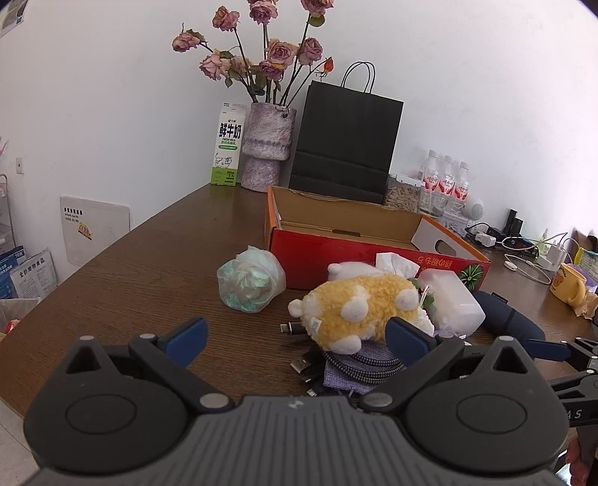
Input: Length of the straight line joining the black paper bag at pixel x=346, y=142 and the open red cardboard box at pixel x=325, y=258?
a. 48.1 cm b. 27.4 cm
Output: a. 48.1 cm
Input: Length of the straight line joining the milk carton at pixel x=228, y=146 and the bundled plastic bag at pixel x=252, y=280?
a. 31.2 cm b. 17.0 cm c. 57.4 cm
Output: c. 57.4 cm
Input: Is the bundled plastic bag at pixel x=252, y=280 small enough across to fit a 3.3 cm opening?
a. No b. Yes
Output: a. No
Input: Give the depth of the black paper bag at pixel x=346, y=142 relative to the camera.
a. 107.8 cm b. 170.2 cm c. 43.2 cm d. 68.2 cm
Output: d. 68.2 cm
